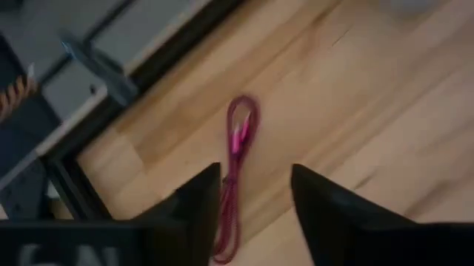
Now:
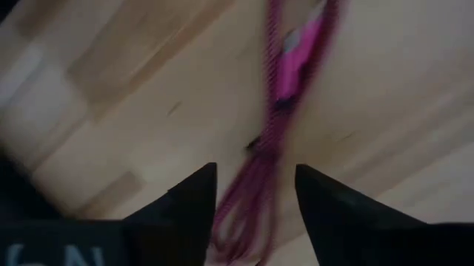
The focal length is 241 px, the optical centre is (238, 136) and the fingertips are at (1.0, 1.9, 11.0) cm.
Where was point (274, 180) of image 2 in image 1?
[236, 198]
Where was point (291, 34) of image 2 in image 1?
[236, 124]
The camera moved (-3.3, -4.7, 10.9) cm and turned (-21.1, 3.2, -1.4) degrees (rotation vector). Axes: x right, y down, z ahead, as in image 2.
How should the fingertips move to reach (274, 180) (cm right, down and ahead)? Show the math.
In image 1: (236, 198)
Lens distortion: small
Without the rotation = (236, 198) rotated by (21.1, -3.2, 1.4) degrees = (222, 108)
Parallax in y = 108 − 180 = -72 px
Pixels from centre = 108 − 136 = -28 px
Depth = (focal length × move down − pixels from centre × move ahead) ÷ parallax = (241 × (-4.7) − (-28) × 10.9) ÷ (-72) = (-1132.7 − (-305.2)) ÷ (-72) = -827.5 ÷ (-72) = 11.5 cm
Right of the camera = (x − centre x) × depth ÷ focal length = (274 − 238) × 11.5 ÷ 241 = 1.7 cm
Down from the camera = (y − centre y) × depth ÷ focal length = (180 − 136) × 11.5 ÷ 241 = 2.1 cm
From the fingertips = (right, down, depth) − fingertips = (1.7, 2.1, 11.5) − (1.0, 1.9, 11.0) = (0.7, 0.2, 0.5) cm
Is that point where the fingertips would close? yes
